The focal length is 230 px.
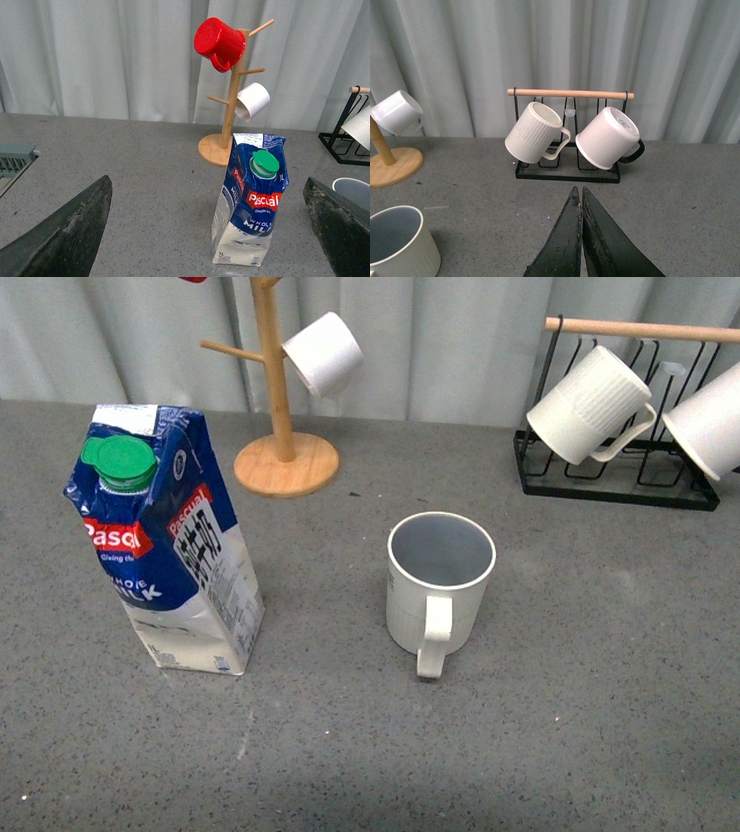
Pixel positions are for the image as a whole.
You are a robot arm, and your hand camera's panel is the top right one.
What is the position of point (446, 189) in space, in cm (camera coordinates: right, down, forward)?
(-22.4, 9.8, 47.0)

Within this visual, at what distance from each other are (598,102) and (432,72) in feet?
1.25

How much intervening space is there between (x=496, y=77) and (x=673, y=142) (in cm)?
49.6

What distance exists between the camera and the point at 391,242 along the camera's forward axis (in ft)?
1.01

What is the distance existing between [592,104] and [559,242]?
45.6 cm

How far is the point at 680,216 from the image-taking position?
1.356 feet

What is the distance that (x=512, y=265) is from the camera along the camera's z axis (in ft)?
1.11

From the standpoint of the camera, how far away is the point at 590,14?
502 millimetres

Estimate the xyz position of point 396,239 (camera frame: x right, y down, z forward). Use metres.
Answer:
(-0.218, 0.134, 0.312)

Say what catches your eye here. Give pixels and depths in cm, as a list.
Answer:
- black rack (566, 172): 51.1 cm
- ribbed white mug (534, 133): 41.5 cm
- smooth white mug (607, 138): 40.1 cm

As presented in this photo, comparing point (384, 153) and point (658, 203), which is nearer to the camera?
point (658, 203)

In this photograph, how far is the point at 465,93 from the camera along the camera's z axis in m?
0.58

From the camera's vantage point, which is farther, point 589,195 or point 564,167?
point 564,167

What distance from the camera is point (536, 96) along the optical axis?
0.46 meters

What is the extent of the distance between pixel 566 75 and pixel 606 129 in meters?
0.21

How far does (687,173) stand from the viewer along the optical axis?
0.52 metres

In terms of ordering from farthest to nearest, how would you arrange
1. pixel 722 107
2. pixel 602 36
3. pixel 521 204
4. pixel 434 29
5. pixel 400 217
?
pixel 722 107, pixel 602 36, pixel 434 29, pixel 521 204, pixel 400 217

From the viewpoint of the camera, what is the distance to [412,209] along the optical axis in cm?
29.9
